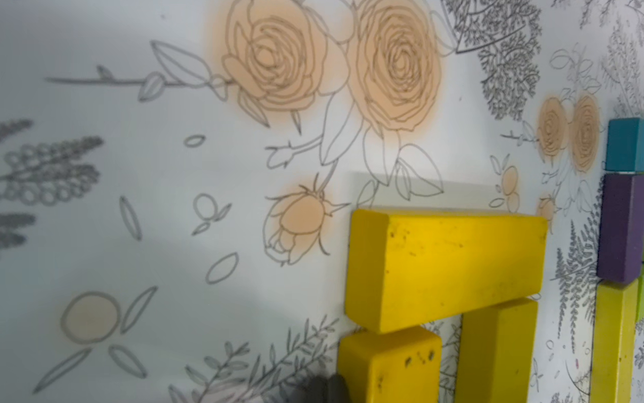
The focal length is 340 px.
Out of pixel x=286, y=106 and pixel x=592, y=106, the one further from the camera is pixel x=592, y=106.
Measured from the camera, pixel x=215, y=291 is 0.079 m away.
In the real scene, pixel x=565, y=143 and pixel x=413, y=320 are separated by 0.139 m, point to point.
Pixel x=300, y=48 sits 0.085 m from the camera.
